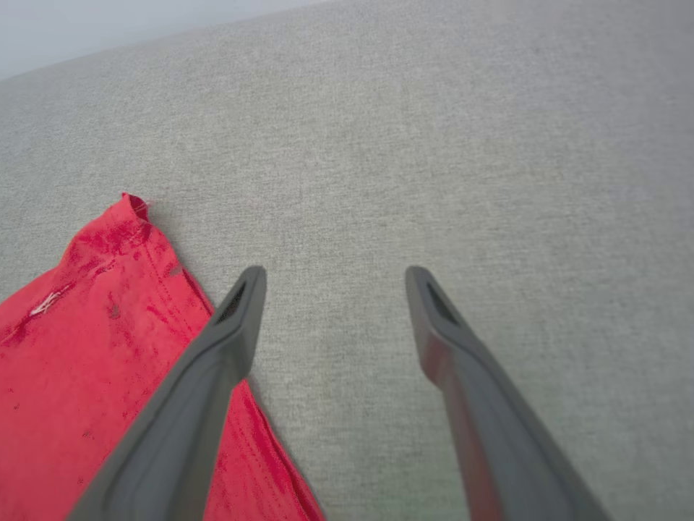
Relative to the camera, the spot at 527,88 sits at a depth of 22.2 centimeters.
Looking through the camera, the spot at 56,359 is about 17.8 centimeters away.
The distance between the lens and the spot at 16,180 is 25.4 centimeters.
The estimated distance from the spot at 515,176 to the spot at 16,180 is 34.9 centimeters.
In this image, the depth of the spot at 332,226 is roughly 19.3 centimeters.
